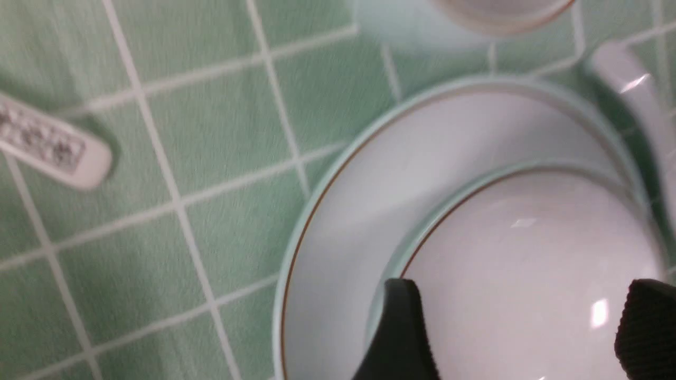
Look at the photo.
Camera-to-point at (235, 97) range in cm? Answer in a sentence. The range from the camera to the point at (235, 97) is 16.0 cm.
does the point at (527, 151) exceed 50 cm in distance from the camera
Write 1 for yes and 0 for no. 0
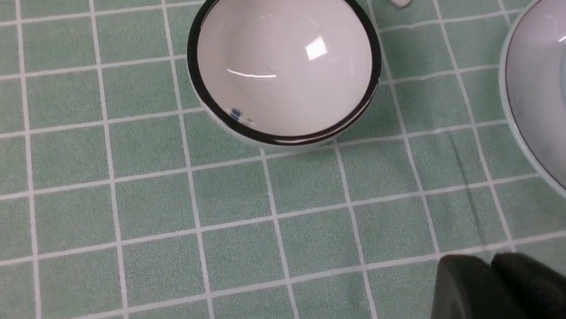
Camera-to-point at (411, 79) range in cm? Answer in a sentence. The range from the camera to the point at (411, 79) is 40.1 cm.
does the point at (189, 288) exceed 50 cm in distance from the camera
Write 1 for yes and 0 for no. 0
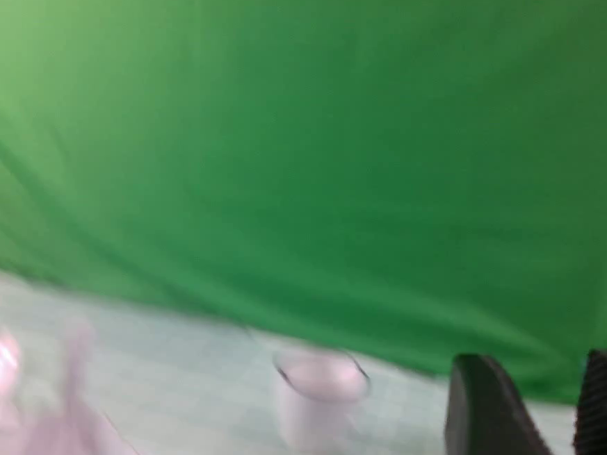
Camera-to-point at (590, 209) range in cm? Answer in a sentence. The range from the camera to the point at (590, 209) is 64.7 cm.
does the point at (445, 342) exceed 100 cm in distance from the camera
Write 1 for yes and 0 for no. 0
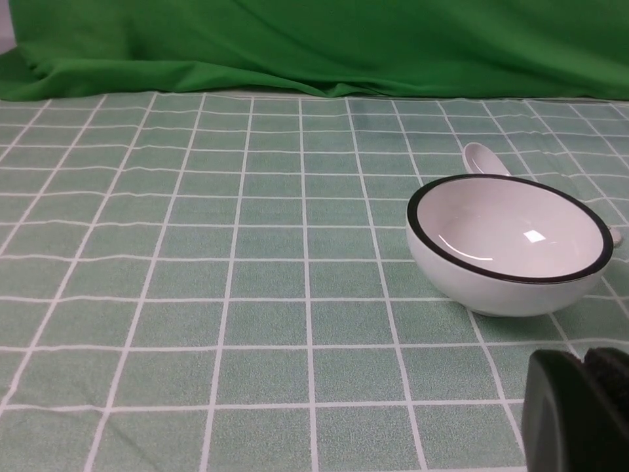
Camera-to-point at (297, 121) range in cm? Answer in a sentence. The range from the camera to the point at (297, 121) is 55.8 cm.
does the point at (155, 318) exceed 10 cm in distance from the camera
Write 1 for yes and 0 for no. 1
